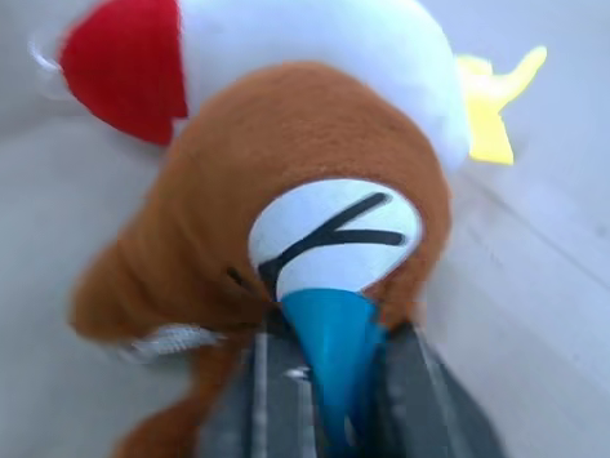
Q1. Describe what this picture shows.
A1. A close-up, slightly blurry view shows a brown stuffed toy with a white oval patch, black lines and a blue pointed part by a dark gripper, with a white, red and yellow stuffed toy behind it on a light surface.

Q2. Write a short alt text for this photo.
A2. A robot gripper reaches toward a brown plush toy lying beside a white and red one on a pale surface.

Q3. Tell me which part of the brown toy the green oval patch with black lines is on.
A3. The oval patch with black lines is white rather than green, and it's on the rounded end of the brown toy near the gripper.

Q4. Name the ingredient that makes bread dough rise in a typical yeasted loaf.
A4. Yeast

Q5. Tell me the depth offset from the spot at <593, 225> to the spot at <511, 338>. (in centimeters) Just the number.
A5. -3.6

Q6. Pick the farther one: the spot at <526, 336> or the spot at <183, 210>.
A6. spot at <526, 336>

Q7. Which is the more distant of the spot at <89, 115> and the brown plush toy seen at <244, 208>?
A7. spot at <89, 115>

